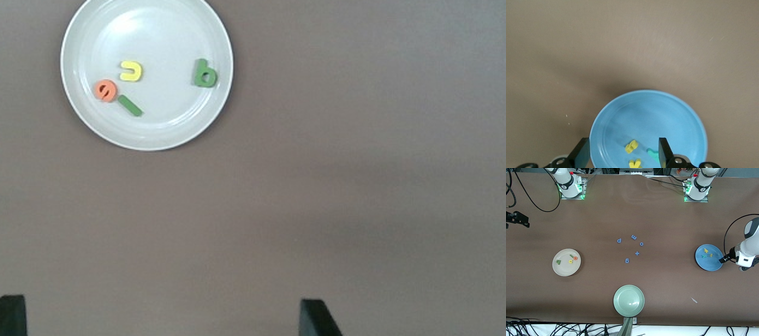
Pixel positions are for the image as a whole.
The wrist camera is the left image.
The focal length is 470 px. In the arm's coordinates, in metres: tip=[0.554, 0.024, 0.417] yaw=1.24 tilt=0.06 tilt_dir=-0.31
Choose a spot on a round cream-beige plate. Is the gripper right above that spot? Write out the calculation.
Round cream-beige plate: pixel (172, 5)
Going straight down, the gripper lands at: (184, 131)
Offset right in the image ≈ -0.012 m
Offset up in the image ≈ 0.148 m
Image right, in the arm's axes = (cos(yaw), sin(yaw)) = (cos(1.24), sin(1.24)) = (0.325, 0.946)
Image up, in the arm's axes = (-sin(yaw), cos(yaw)) = (-0.946, 0.325)
Move = offset right × image right + offset up × image up = -0.012 × (0.325, 0.946) + 0.148 × (-0.946, 0.325) = (-0.144, 0.037) m
New position = tip + move = (0.554, 0.024) + (-0.144, 0.037) = (0.410, 0.061) m
Distance to move = √((-0.144)² + 0.037²) = 0.149 m
Lined up (within 0.02 m)? 0.149 ≥ 0.02, so no
